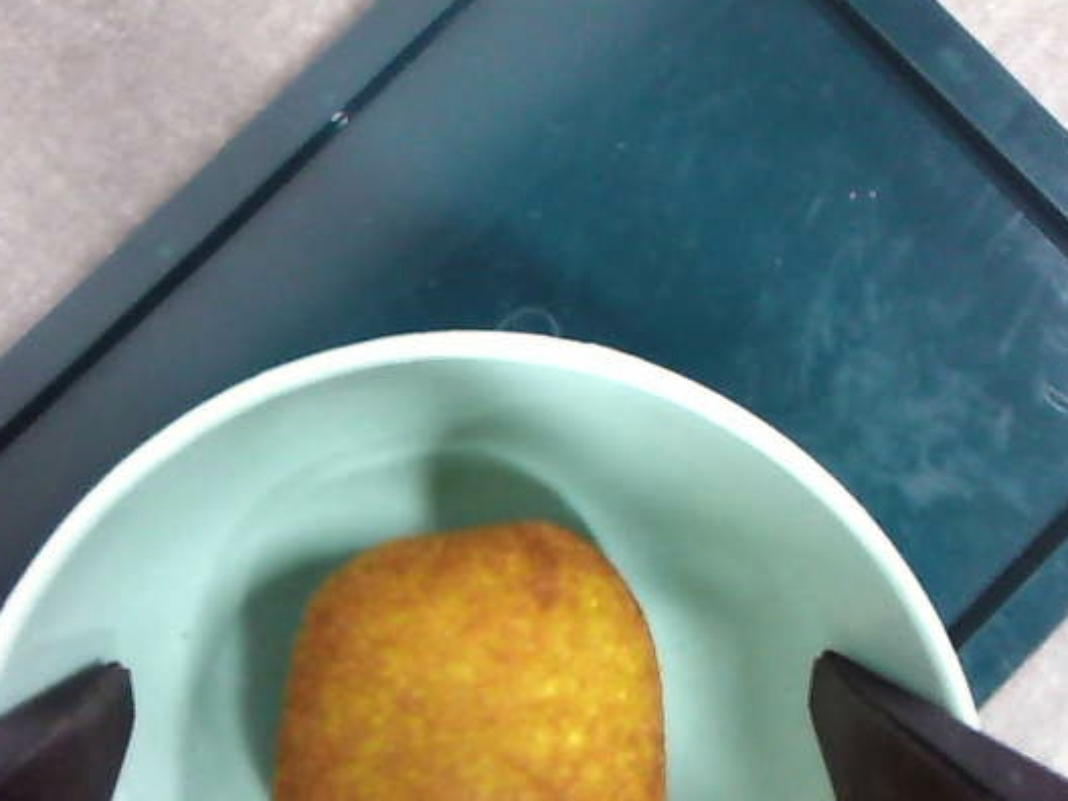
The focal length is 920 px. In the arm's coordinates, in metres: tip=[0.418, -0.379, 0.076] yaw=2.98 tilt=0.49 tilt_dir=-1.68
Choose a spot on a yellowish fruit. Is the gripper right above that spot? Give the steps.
Yellowish fruit: pixel (472, 735)
Where the gripper would land: (484, 682)
Error right in the picture ≈ -0.001 m
Error up in the picture ≈ -0.006 m
Picture right, in the arm's axes = (cos(yaw), sin(yaw)) = (cos(2.98), sin(2.98)) = (-0.987, 0.161)
Picture up, in the arm's axes = (-sin(yaw), cos(yaw)) = (-0.161, -0.987)
Move = error right × picture right + error up × picture up = -0.001 × (-0.987, 0.161) + (-0.006) × (-0.161, -0.987) = (0.002, 0.006) m
Target = tip + move = (0.418, -0.379) + (0.002, 0.006) = (0.420, -0.373) m
Length of the move = √(0.002² + 0.006²) = 0.006 m
Lined up (within 0.02 m)? 0.006 < 0.02, so yes
